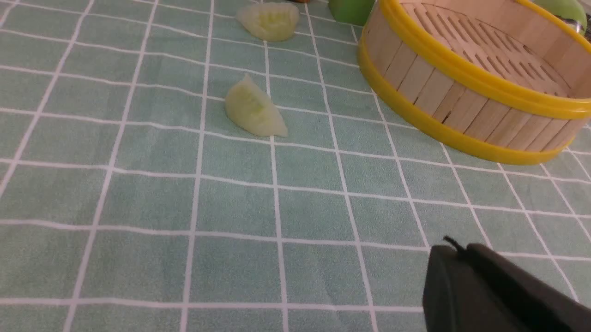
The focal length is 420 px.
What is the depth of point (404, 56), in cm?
34.2
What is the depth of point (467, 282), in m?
0.095
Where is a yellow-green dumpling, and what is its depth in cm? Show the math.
Location: (269, 19)
Edge pixels: (240, 22), (297, 22)
Size in pixels = 297 - 240 = 57 px
Real size ≈ 5.3 cm
Distance from the camera = focal length * real size / size in pixels = 420 * 5.3 / 57 = 39.1 cm
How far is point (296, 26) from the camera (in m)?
0.413
